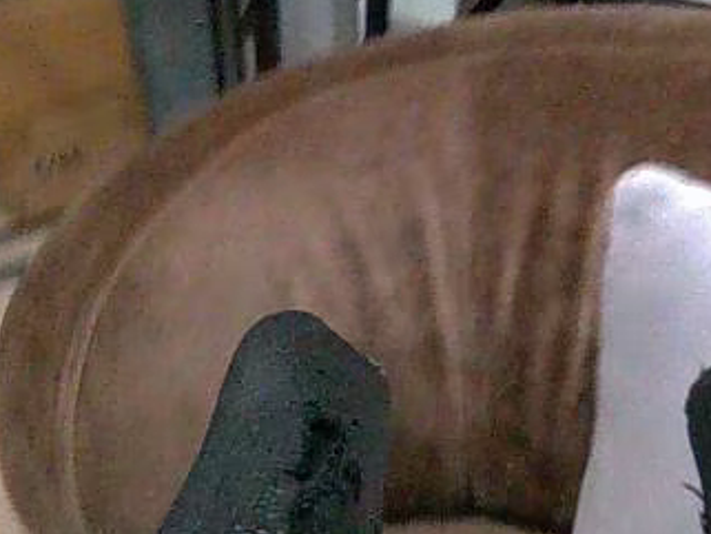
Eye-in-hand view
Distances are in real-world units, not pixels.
What's the length of the vector from the spot at x=539, y=289 to the spot at x=441, y=224?
Answer:
8.0 cm.
How far off is the spot at x=233, y=302 from whoever took this picture?
Answer:
58.4 cm.
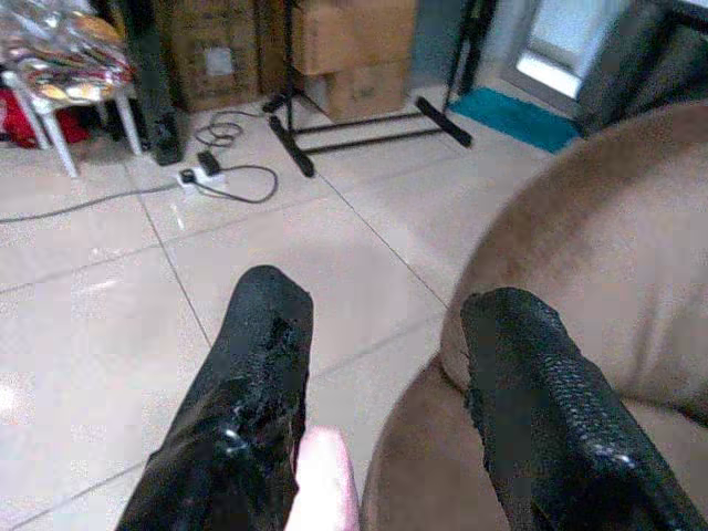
What's the length of the vector from the spot at x=101, y=269 to the spot at x=353, y=368?
Answer:
67.8 cm.
How far off is the spot at x=207, y=146 from whoever took this picture?
Answer:
150.8 cm.
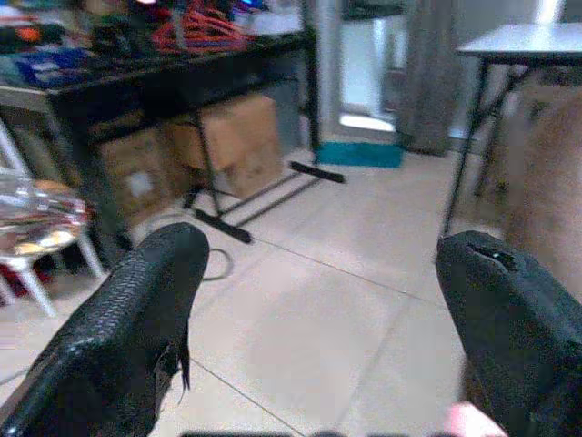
What's the length of the vector from the spot at x=559, y=304 to the spot at x=5, y=248?
Answer:
133.6 cm.
How far off is the spot at x=552, y=183 from whoever took this picture?
Answer:
55.7 cm.
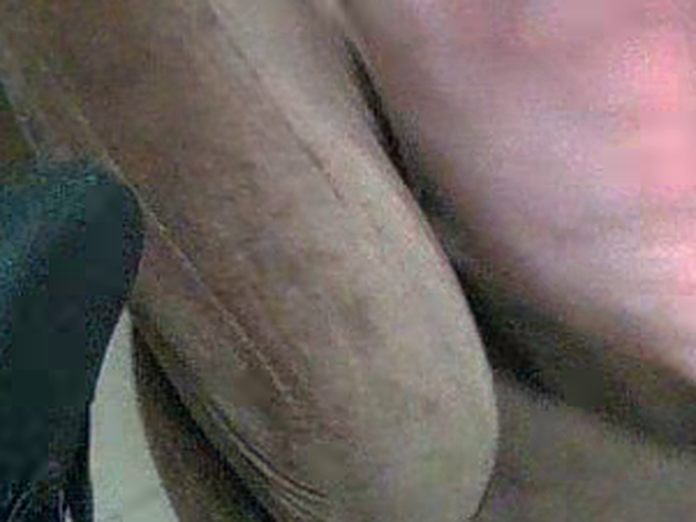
What's the length of the vector from the spot at x=690, y=486 to the spot at x=526, y=273?
Answer:
15.6 cm.
How far off is the spot at x=8, y=490 from whoever took this picture?
Answer:
7.3 cm.
